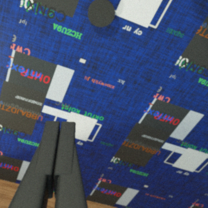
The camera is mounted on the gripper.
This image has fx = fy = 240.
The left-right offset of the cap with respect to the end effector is 4 cm right.
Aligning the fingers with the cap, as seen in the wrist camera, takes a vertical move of 1 cm up.
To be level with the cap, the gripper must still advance 29 cm.
